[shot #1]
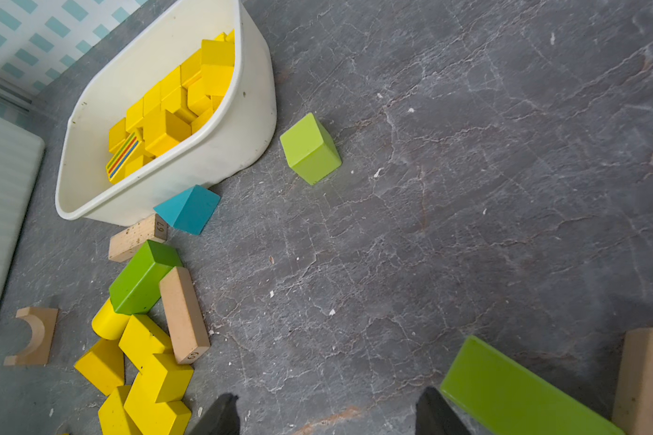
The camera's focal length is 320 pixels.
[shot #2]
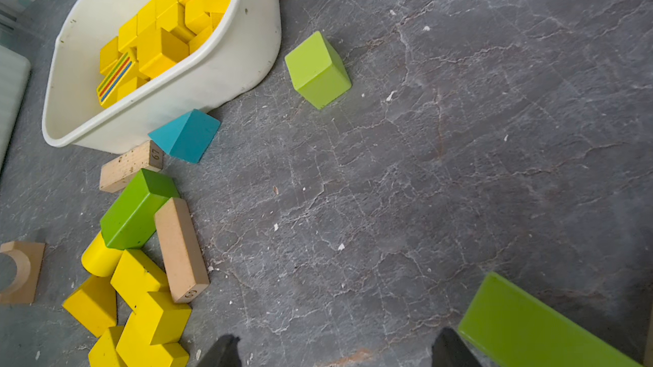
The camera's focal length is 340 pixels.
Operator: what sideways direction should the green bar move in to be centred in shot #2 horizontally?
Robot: right
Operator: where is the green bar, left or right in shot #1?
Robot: left
